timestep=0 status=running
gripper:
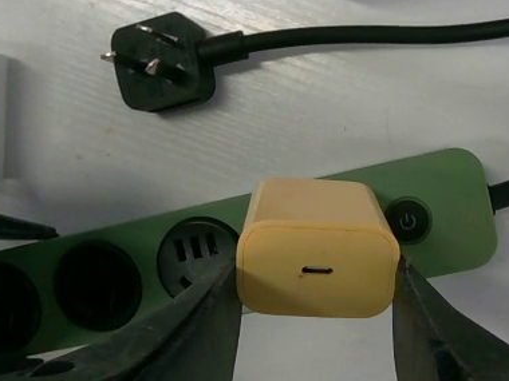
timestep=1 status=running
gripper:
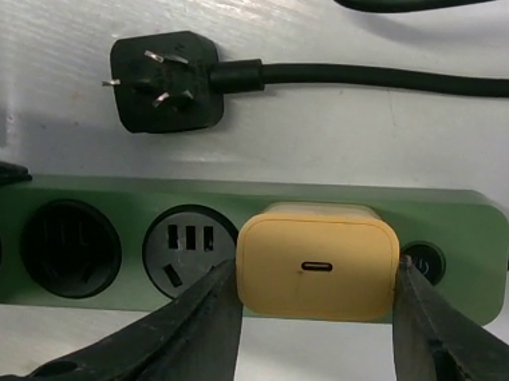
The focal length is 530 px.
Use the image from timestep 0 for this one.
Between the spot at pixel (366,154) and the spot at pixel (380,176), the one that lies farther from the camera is the spot at pixel (366,154).
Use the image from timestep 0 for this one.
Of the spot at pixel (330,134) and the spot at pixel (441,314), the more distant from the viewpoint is the spot at pixel (330,134).
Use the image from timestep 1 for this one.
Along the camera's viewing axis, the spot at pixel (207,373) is 0.107 m out.
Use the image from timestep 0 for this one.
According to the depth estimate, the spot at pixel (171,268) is 0.209 m from the camera.
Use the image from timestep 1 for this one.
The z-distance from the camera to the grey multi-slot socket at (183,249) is 0.191 m.
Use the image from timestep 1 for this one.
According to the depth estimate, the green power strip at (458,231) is 0.173 m from the camera.
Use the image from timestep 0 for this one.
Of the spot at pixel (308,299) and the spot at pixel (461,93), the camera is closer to the spot at pixel (308,299).
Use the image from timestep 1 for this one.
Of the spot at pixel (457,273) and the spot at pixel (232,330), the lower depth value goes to the spot at pixel (232,330).
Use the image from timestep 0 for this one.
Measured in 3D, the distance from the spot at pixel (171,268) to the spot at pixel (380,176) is 0.088 m.
